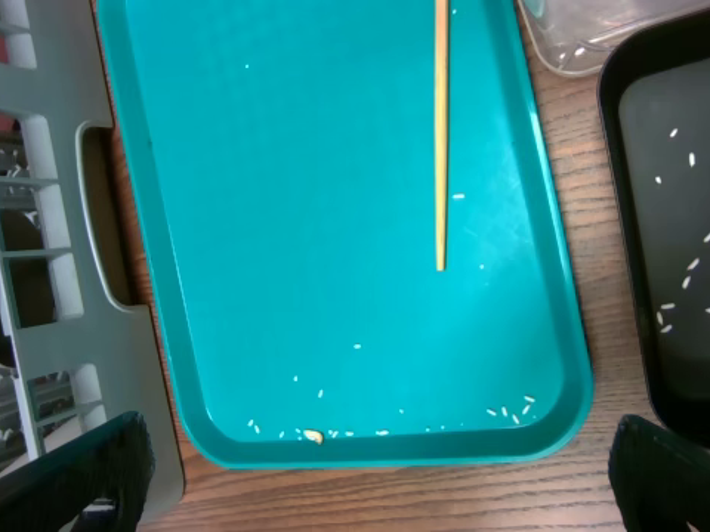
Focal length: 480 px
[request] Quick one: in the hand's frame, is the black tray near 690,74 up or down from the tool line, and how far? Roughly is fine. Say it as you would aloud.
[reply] up by six centimetres
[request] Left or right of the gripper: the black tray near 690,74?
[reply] right
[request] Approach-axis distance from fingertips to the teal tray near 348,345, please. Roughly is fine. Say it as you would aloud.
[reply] twenty centimetres
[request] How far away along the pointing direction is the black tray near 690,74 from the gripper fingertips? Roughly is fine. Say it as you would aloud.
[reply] eighteen centimetres
